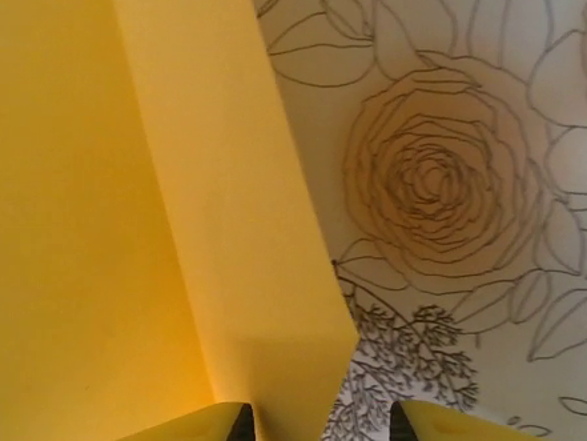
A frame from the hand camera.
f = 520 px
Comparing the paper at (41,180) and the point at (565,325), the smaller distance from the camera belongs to the point at (565,325).
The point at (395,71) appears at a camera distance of 9 centimetres.
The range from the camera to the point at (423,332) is 10 centimetres.
